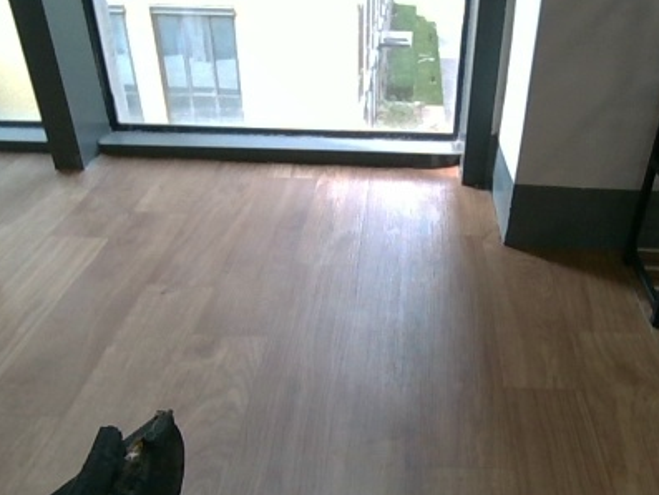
Operator: Checking: how far is point column 538, row 249 from my camera right now? Answer in inches. Number only.
Robot: 43.7
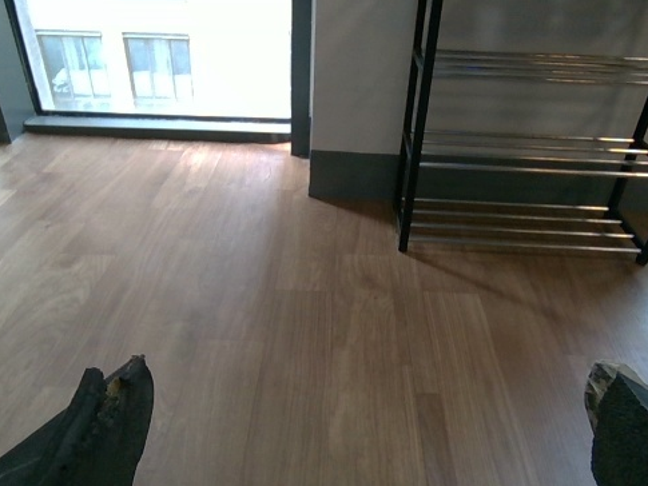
Operator: Checking: how far is point column 118, row 116 from my camera right now? Answer in inches. Number only.
Robot: 66.3
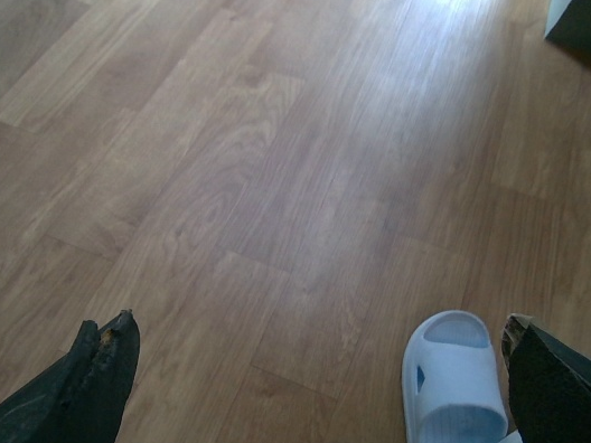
Operator: Checking: how far is point column 487, row 49 from my camera right now? Answer in inches. Number only.
Robot: 31.8
